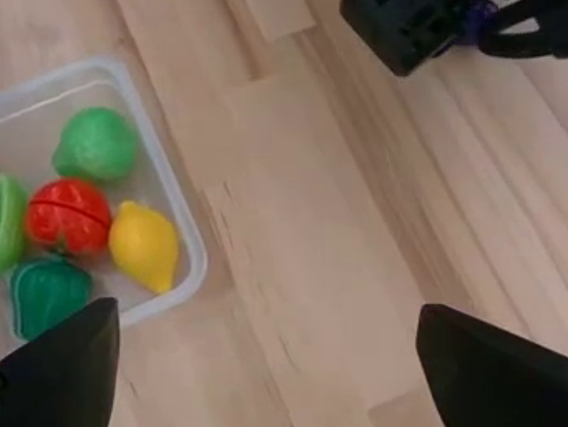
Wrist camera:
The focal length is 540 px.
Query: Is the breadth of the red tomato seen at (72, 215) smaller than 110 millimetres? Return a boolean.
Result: True
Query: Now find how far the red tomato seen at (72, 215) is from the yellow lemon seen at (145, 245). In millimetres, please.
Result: Somewhere around 48 millimetres.
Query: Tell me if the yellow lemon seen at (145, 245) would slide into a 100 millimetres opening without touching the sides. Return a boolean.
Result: True
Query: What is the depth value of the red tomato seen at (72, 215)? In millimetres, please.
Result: Maybe 328 millimetres.
